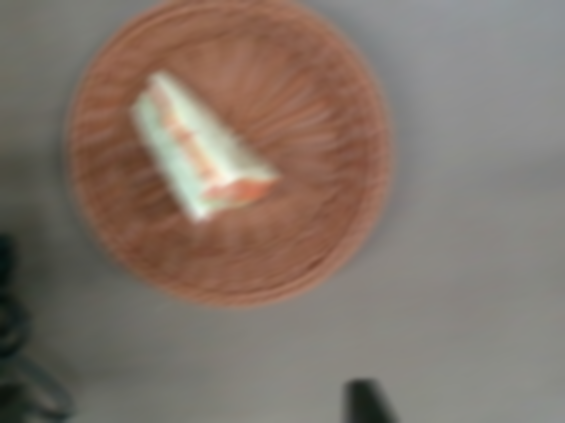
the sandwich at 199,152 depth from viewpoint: 0.445 m
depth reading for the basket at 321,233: 0.549 m
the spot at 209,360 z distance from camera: 0.626 m
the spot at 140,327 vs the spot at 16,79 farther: the spot at 140,327
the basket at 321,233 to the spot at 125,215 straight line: 0.193 m
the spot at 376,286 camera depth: 0.599 m
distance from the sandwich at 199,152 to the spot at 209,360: 0.279 m
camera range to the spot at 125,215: 0.541 m
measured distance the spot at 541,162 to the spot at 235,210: 0.310 m
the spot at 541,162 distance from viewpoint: 0.558 m
